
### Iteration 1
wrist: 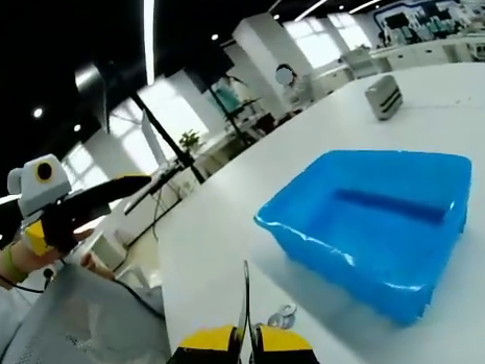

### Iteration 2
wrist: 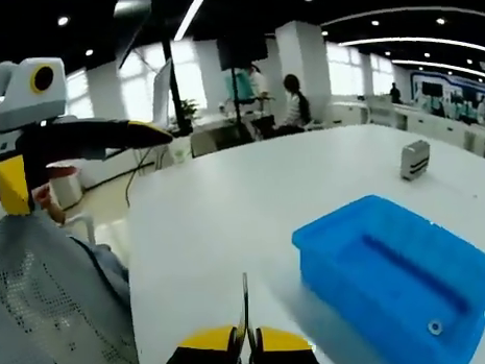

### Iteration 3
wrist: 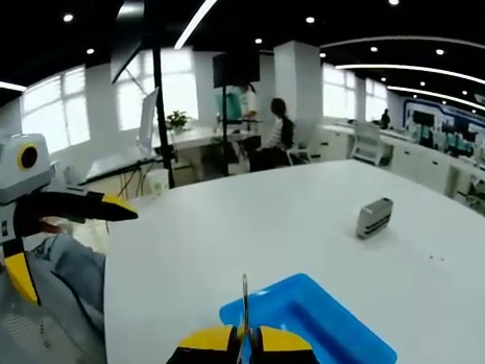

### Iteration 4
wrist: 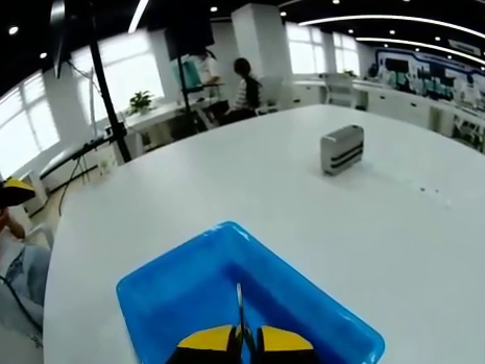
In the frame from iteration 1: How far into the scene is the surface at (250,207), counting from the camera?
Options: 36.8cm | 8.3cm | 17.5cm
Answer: 36.8cm
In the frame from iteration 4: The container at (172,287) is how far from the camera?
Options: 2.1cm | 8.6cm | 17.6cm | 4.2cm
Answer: 17.6cm
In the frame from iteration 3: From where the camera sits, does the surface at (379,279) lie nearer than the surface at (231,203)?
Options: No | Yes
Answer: Yes
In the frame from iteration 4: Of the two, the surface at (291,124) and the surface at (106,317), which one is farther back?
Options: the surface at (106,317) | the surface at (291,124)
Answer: the surface at (291,124)
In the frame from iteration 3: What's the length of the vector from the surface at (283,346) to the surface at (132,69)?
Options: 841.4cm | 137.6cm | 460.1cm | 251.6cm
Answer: 460.1cm
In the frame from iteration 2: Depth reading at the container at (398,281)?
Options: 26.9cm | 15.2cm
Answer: 15.2cm
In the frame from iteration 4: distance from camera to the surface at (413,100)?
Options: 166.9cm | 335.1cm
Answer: 166.9cm
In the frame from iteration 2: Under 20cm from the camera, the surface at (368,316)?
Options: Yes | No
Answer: Yes
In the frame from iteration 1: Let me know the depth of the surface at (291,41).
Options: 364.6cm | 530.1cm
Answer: 364.6cm
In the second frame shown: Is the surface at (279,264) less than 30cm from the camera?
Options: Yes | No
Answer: Yes
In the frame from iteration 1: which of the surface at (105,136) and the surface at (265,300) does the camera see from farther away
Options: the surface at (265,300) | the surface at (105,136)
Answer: the surface at (105,136)
